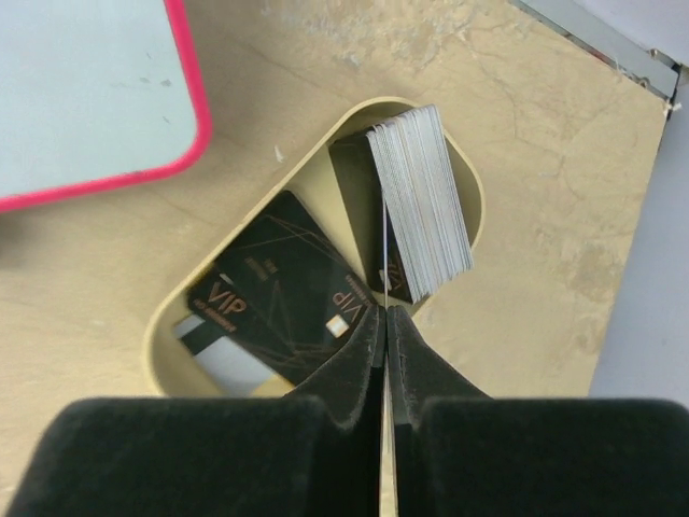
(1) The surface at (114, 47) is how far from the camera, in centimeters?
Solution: Approximately 16.2 cm.
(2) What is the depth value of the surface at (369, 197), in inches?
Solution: I'd say 10.4 in.
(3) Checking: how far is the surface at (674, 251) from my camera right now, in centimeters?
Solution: Estimated at 34.5 cm.
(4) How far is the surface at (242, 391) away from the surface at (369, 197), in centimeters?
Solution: 12.8 cm
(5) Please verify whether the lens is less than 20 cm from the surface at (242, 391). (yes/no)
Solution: no
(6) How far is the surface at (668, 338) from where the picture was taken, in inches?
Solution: The camera is 13.0 in from the surface at (668, 338).
